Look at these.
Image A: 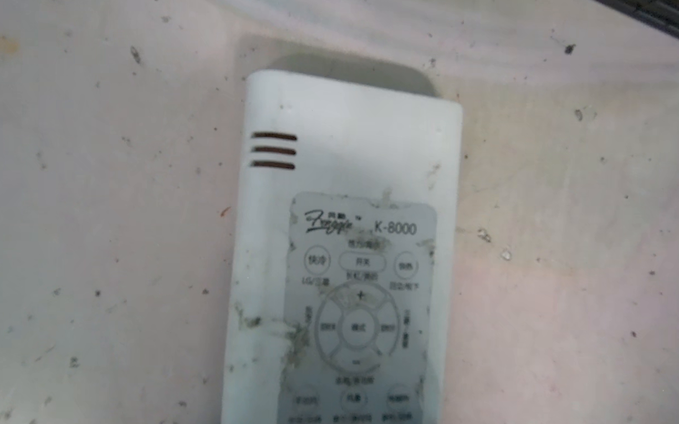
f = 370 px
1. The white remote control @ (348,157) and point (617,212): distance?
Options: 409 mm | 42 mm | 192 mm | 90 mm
90 mm
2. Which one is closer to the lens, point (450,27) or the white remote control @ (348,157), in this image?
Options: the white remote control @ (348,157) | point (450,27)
the white remote control @ (348,157)
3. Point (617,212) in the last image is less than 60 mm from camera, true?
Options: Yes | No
No
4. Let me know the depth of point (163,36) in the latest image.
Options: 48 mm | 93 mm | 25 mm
93 mm
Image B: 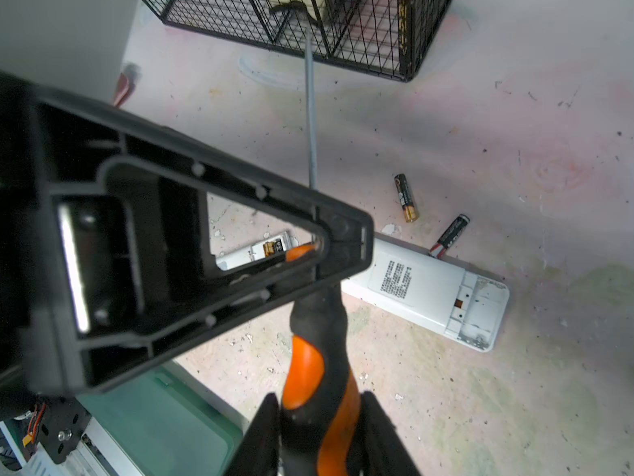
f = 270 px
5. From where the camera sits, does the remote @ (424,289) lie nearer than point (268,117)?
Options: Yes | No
Yes
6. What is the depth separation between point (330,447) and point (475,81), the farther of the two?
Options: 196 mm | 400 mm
196 mm
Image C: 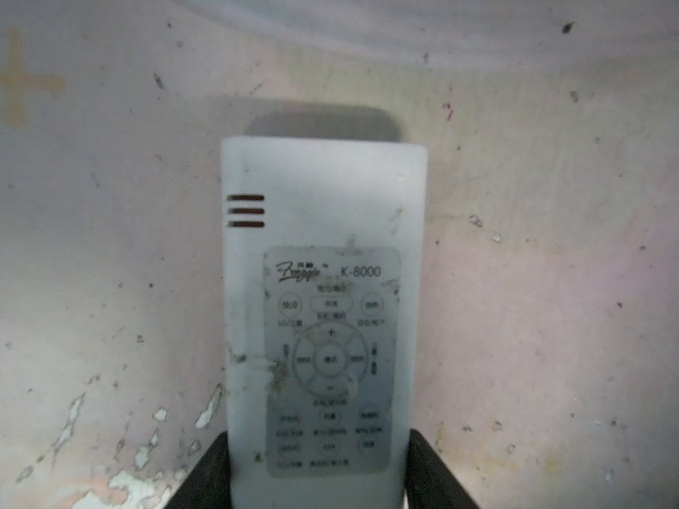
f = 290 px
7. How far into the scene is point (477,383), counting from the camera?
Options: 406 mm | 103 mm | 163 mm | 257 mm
103 mm
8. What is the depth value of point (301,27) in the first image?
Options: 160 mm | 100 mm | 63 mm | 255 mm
100 mm
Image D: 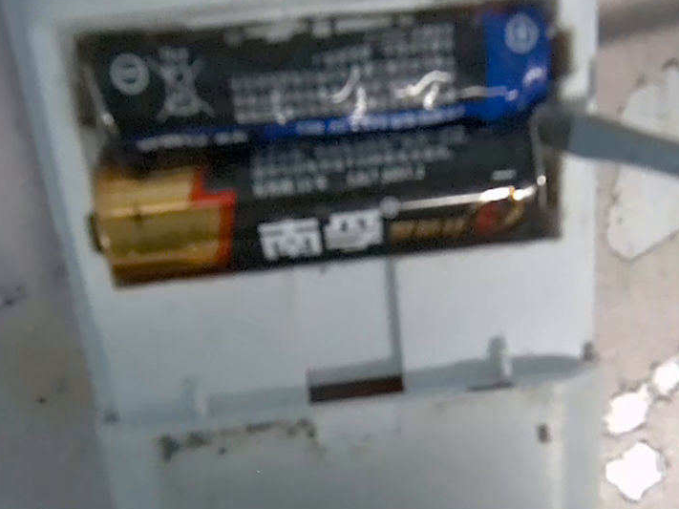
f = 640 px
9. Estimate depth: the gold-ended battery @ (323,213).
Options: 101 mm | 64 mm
64 mm
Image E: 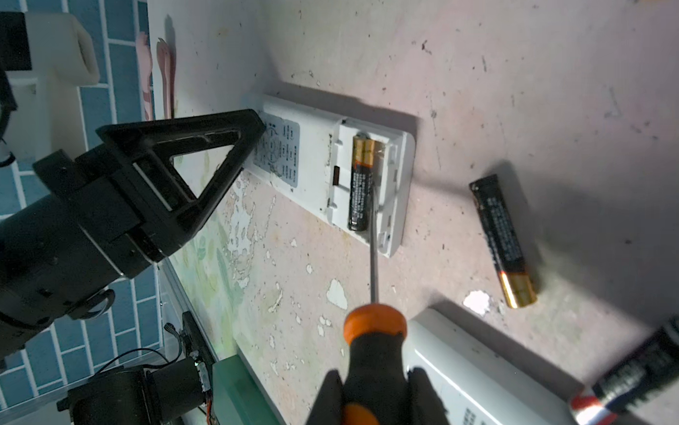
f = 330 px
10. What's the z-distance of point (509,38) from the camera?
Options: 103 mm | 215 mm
103 mm
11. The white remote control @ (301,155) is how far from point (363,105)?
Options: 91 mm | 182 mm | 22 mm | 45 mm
45 mm
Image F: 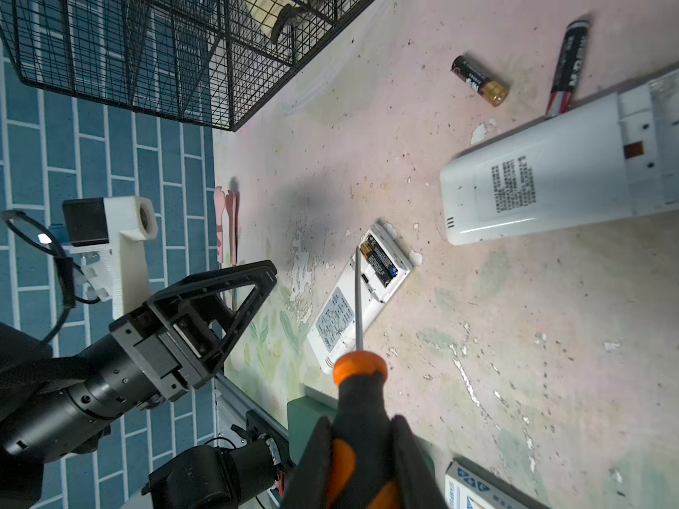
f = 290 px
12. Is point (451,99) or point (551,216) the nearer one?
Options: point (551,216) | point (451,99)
point (551,216)
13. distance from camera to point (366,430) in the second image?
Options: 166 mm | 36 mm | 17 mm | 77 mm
77 mm
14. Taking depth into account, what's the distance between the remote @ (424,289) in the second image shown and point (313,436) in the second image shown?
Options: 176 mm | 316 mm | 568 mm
176 mm
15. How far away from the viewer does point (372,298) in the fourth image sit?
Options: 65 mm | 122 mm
65 mm
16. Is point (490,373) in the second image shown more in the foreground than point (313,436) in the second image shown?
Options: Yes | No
No
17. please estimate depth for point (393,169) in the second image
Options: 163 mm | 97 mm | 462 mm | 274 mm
274 mm
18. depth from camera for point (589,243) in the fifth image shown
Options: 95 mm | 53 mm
95 mm
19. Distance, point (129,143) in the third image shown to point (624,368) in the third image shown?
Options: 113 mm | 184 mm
184 mm
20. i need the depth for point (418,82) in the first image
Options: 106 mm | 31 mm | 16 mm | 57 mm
106 mm
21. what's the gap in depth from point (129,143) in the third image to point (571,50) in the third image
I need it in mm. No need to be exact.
20 mm.
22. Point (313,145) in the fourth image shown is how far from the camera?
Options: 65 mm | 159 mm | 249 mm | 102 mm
65 mm
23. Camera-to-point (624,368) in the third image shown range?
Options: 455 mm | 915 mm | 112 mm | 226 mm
112 mm
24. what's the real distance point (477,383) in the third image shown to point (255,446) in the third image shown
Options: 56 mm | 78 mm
78 mm
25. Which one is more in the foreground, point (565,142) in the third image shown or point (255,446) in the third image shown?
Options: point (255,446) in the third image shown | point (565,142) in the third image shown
point (255,446) in the third image shown
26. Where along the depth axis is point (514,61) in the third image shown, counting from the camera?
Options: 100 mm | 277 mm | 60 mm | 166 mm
100 mm
